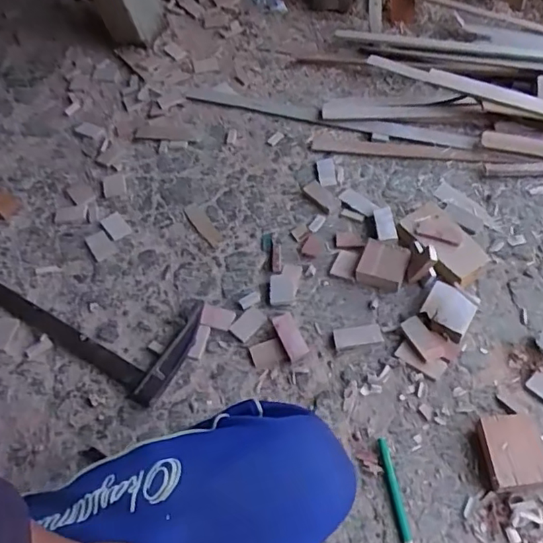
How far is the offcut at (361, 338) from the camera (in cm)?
81.2
